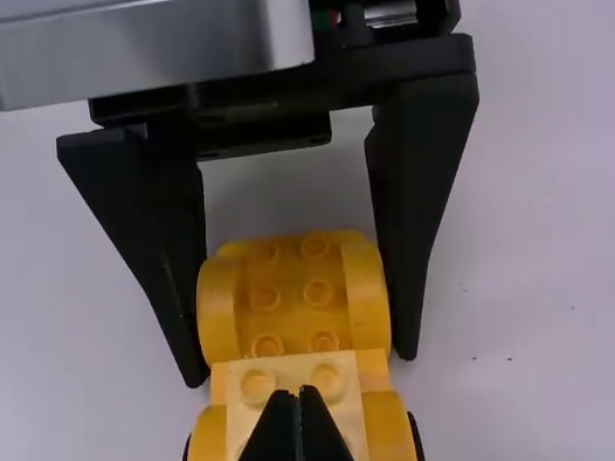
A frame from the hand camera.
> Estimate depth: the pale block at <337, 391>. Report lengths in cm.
10.7 centimetres
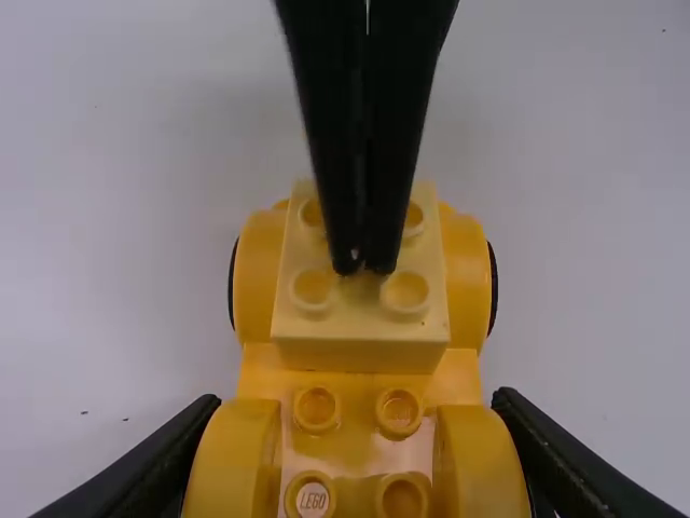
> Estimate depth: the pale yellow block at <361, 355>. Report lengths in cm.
7.9 centimetres
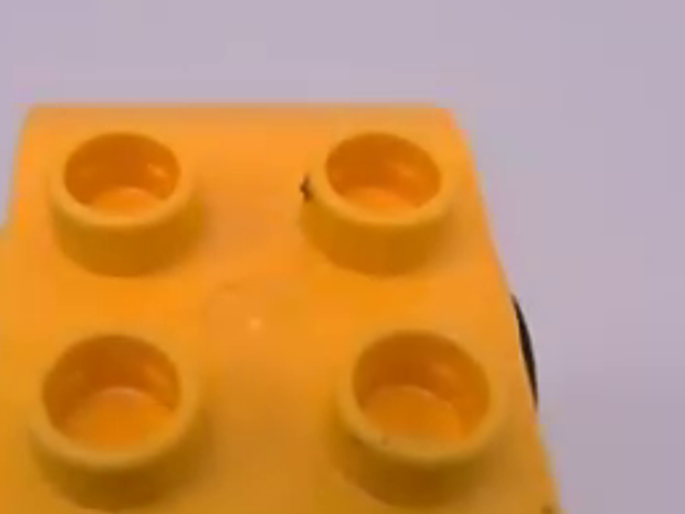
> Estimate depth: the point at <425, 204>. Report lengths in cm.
6.9 centimetres
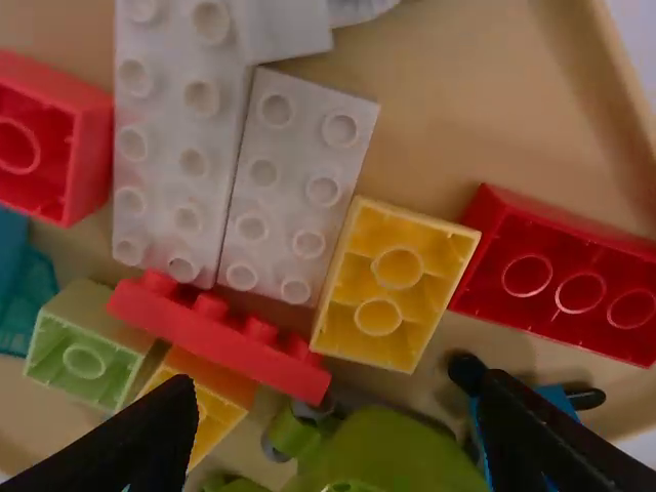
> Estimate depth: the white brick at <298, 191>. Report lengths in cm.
10.7 centimetres
